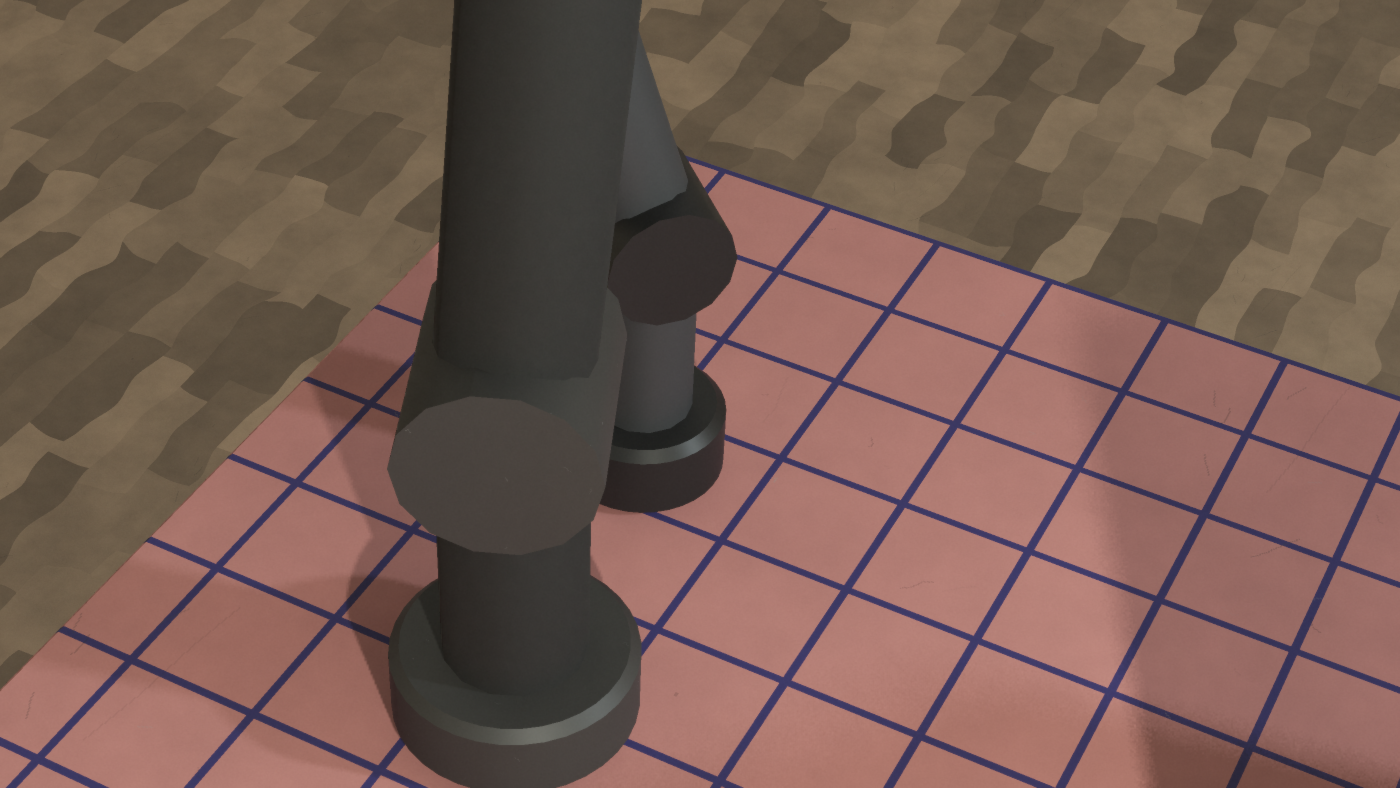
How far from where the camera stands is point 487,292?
783mm

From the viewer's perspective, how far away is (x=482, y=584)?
2.853 ft

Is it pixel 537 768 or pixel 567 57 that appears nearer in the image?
pixel 567 57

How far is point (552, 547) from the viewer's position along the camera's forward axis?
0.861m

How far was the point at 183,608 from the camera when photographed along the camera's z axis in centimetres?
97.9

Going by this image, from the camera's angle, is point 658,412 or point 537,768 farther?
point 658,412

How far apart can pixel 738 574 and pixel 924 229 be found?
4.442ft

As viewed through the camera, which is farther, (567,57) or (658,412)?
(658,412)

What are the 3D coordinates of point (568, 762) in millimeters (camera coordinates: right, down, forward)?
(-47, 133, 908)

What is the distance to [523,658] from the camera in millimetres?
892

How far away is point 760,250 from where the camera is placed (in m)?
1.159

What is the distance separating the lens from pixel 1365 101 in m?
2.507

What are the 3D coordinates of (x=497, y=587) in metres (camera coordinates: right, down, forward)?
(-0.070, 0.067, 0.869)

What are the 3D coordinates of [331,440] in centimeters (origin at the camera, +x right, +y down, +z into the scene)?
(-15.4, 1.9, 105.3)

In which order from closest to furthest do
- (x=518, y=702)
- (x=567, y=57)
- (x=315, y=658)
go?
(x=567, y=57) → (x=518, y=702) → (x=315, y=658)

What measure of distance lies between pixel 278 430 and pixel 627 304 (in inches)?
7.45

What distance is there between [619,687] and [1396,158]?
1.711 meters

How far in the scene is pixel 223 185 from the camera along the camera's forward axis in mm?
2336

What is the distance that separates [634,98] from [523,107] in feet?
0.564

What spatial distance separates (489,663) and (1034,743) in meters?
0.209

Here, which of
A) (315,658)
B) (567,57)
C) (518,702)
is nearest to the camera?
(567,57)

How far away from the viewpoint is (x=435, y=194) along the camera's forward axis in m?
2.337

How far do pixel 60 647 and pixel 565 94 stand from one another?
359mm
